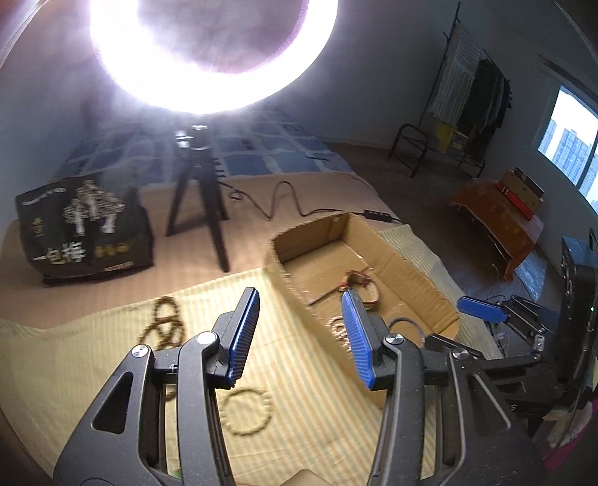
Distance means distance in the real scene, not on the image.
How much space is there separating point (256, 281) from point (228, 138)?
22.94 inches

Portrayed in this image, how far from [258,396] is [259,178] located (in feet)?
1.470

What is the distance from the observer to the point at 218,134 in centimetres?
72.5

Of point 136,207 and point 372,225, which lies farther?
point 372,225

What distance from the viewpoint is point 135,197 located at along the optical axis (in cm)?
23.8

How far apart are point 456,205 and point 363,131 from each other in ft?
3.330

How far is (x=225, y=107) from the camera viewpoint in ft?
0.717

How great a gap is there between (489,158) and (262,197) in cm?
304.5

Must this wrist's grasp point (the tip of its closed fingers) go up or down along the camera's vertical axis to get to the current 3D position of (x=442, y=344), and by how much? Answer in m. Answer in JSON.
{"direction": "down", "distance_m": 0.052}

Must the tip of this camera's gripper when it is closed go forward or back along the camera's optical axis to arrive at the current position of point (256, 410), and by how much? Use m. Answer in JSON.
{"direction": "forward", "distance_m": 0.061}

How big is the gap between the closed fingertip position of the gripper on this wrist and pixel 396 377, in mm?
83

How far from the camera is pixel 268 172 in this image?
57.1 cm

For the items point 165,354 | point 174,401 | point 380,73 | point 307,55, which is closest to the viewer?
point 165,354

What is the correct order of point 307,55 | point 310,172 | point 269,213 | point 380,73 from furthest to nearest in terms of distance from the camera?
point 380,73, point 310,172, point 269,213, point 307,55

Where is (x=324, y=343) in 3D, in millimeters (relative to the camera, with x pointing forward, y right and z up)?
(248, 30, -126)

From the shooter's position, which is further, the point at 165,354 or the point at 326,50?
the point at 326,50

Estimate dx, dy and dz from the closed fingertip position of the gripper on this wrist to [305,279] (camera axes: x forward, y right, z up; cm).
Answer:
(19.8, 0.9, -2.7)

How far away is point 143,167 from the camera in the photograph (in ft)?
1.577

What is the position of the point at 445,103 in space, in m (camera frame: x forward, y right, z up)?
(1.384, 1.204, 1.090)

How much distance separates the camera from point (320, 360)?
0.819 feet

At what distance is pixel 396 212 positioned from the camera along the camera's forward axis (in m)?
1.217

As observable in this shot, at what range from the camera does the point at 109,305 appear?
22.6 centimetres

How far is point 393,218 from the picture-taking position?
1.675 feet

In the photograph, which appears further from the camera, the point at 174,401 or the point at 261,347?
the point at 261,347

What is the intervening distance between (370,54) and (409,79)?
49.2cm

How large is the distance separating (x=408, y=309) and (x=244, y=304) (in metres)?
0.309

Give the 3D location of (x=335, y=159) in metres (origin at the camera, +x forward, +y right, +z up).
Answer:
(0.735, 0.120, 0.257)
